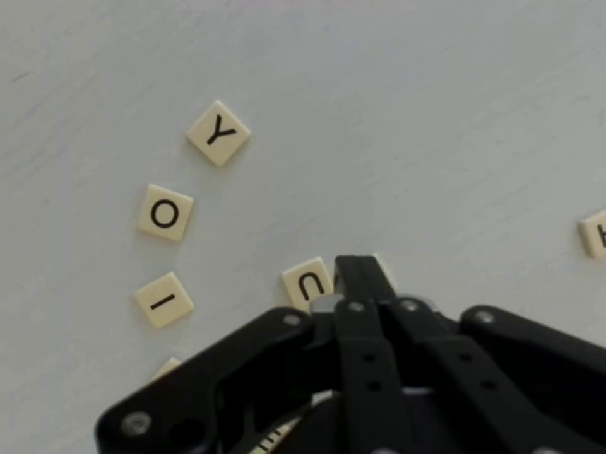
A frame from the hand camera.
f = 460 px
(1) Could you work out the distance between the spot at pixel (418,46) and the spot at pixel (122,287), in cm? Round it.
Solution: 15 centimeters.
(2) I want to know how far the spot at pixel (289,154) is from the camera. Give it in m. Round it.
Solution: 0.19 meters.
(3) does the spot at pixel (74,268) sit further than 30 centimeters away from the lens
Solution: No.
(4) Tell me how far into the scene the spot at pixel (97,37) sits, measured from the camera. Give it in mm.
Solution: 170 millimeters.
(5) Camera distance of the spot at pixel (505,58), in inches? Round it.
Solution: 8 inches.
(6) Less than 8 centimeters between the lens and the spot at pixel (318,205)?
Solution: No.
